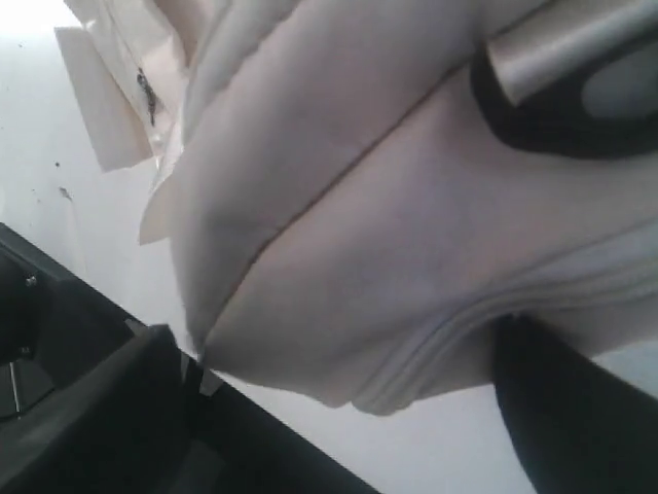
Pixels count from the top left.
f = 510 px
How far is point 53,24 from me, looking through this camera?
~43.0 cm
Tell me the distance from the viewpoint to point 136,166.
~40.3 cm
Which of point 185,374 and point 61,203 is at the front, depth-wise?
Point 61,203
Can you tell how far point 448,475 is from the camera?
~30.0 cm
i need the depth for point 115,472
~9.0 cm
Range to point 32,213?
~49.3 cm
